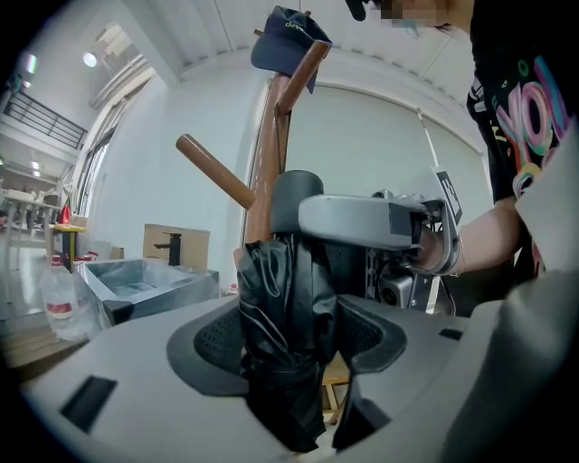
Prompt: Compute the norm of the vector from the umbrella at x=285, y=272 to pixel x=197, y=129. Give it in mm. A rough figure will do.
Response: 1318

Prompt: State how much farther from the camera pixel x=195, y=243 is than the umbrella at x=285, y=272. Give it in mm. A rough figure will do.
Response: 587

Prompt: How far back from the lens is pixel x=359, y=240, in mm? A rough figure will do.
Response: 79

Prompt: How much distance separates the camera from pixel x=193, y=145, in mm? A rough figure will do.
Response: 95

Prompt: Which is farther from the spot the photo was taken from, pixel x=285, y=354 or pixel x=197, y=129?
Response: pixel x=197, y=129

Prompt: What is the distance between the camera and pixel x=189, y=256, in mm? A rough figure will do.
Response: 662

